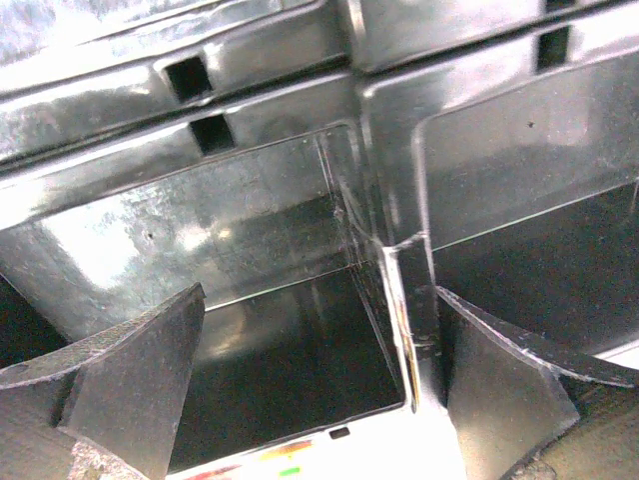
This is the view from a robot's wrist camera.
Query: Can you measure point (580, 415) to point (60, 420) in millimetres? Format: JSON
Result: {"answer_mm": 87}
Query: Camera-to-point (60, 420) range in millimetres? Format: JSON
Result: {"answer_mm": 68}
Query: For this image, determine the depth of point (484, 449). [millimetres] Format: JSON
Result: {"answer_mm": 96}
